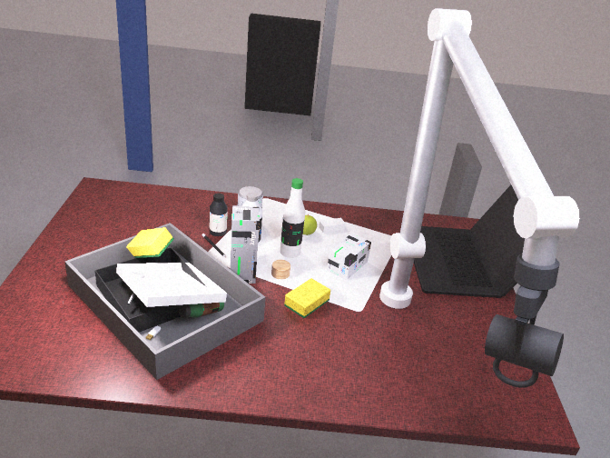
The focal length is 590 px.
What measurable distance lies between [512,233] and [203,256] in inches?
34.16

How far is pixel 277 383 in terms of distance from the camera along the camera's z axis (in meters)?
1.267

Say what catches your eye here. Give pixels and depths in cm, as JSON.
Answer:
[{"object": "mug", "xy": [532, 351], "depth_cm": 93.0}, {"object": "tray", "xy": [169, 284], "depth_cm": 140.7}, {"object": "block", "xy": [331, 225], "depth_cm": 178.2}, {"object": "box", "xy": [244, 242], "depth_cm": 146.9}]

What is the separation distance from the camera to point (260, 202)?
1.723 m

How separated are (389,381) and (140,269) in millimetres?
667

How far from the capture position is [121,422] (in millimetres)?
2099

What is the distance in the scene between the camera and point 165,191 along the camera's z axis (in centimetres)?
190.1

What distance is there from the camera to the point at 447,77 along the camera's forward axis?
1241mm

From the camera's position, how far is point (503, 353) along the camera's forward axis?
3.141ft

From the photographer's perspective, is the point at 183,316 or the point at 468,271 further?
the point at 468,271

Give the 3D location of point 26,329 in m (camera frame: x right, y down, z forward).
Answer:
(-0.630, 0.227, 1.327)

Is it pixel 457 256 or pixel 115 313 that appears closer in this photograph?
pixel 115 313

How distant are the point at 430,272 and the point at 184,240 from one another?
0.686m

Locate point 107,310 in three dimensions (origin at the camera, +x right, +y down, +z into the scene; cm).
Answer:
(-44.5, 18.3, 131.9)

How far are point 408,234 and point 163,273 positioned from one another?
0.617 meters

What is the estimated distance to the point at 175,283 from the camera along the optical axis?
1.427 metres

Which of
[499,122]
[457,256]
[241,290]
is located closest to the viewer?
[499,122]

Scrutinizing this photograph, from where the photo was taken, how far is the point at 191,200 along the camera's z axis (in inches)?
73.58
